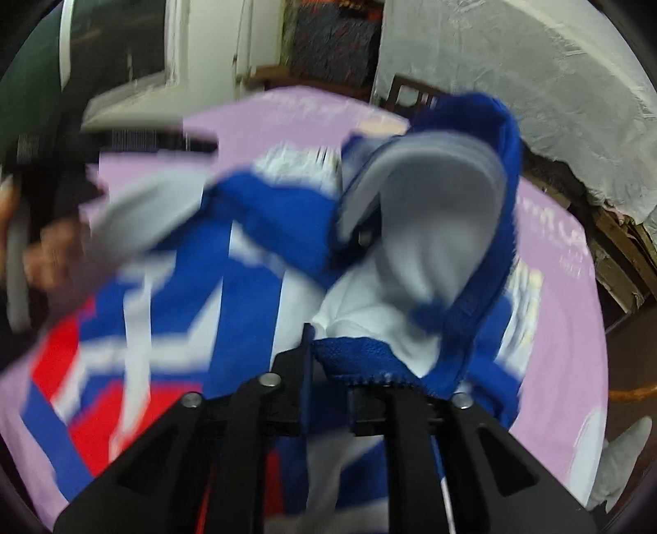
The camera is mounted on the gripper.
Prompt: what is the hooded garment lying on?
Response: it's lying on a surface with a pinkish-purple cover.

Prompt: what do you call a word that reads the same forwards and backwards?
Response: a palindrome

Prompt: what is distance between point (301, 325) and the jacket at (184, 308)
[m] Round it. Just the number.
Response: 0.08

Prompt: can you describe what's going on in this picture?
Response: a blue, white and red hooded garment is spread out on a pinkish-purple surface, with black gripper jaws reaching toward it from the bottom. on the left, a blurry hand is holding a dark device. the background looks cluttered, with a big pale covering and some wooden pieces on the right.

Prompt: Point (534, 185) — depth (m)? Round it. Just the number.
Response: 0.78

